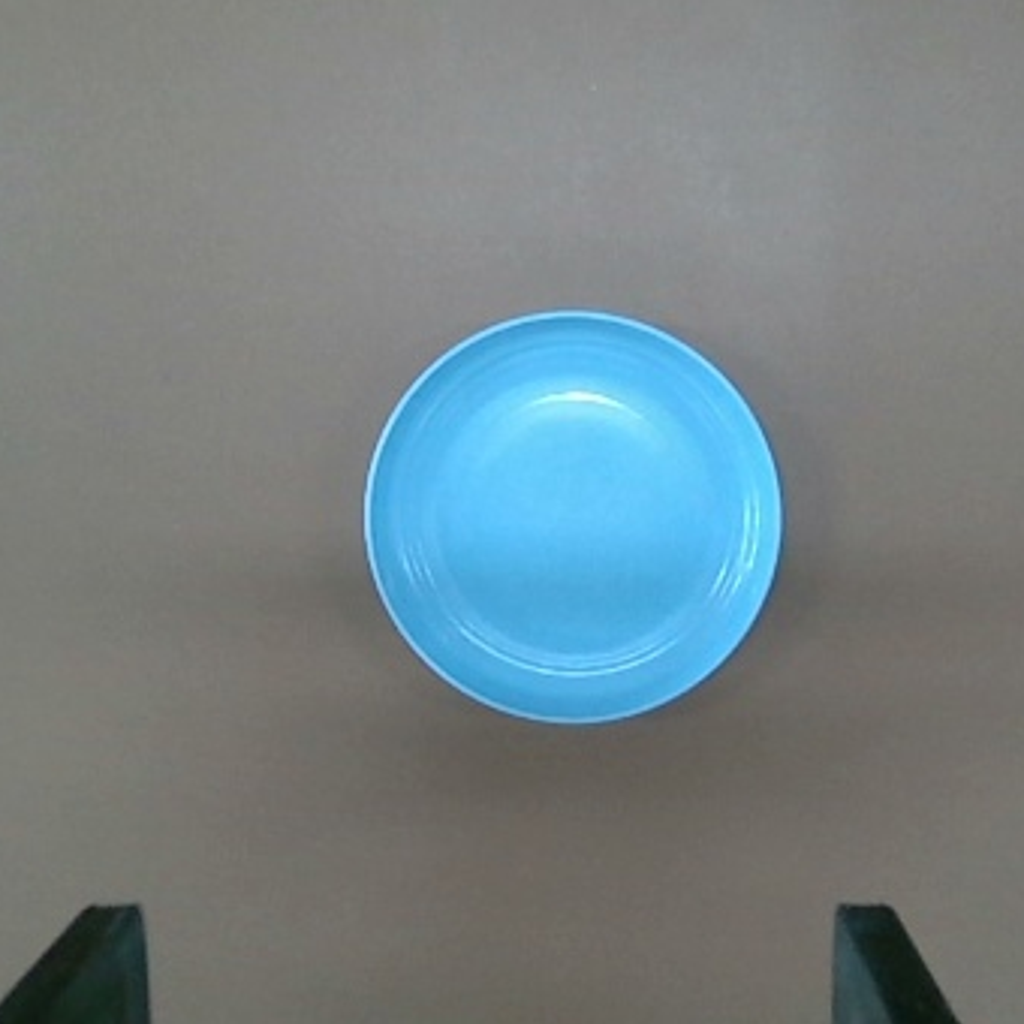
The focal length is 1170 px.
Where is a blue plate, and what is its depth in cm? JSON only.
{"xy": [573, 516], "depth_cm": 56.8}
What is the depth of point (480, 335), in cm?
54.0
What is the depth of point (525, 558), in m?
0.571
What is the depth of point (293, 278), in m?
0.566
